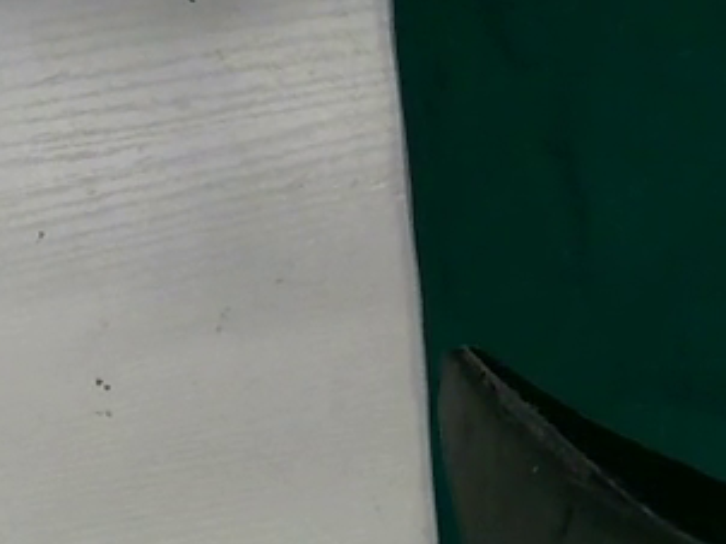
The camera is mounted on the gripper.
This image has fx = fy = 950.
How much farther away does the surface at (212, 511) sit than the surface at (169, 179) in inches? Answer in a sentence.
My estimate is 2.3 in.
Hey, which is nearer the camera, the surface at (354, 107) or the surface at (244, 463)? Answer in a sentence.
That's the surface at (354, 107).
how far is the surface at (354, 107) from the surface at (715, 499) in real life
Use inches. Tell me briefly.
Approximately 6.8 in.
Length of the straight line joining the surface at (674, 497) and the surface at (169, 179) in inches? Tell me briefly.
roughly 7.1 in
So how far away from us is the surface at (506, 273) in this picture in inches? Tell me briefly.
11.0 in.
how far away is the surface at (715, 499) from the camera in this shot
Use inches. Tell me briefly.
Depth: 3.6 in.
